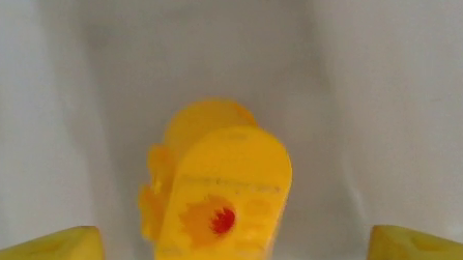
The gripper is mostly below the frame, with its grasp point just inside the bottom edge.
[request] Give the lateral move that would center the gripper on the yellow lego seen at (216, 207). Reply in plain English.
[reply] The arm's lateral step to align the jaws with the yellow lego seen at (216, 207) is 0.4 centimeters left.
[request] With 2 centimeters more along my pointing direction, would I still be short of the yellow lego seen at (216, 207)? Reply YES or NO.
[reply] NO
